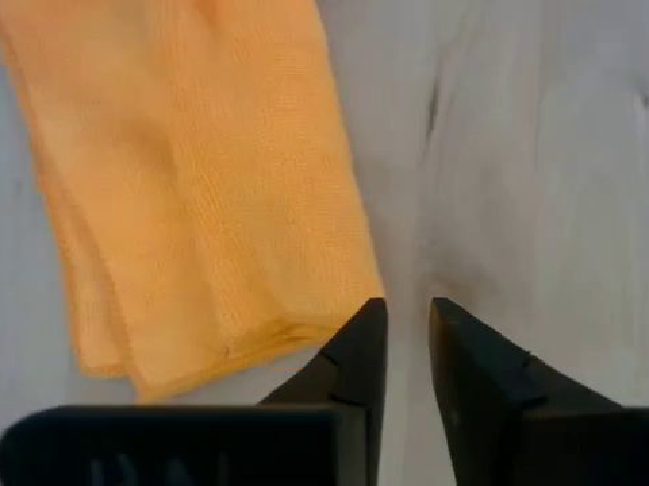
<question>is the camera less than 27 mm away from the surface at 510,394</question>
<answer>no</answer>
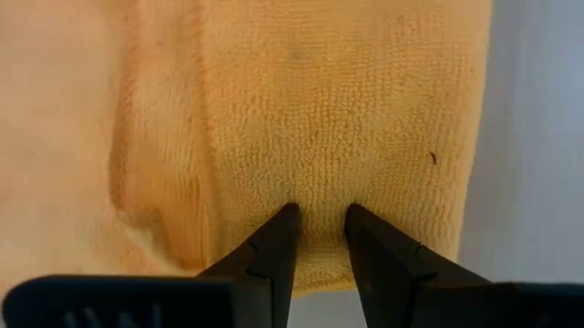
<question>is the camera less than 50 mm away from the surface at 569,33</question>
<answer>no</answer>
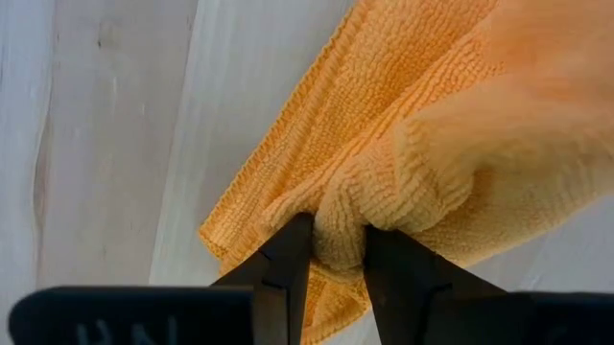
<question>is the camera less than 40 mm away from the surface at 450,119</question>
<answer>no</answer>
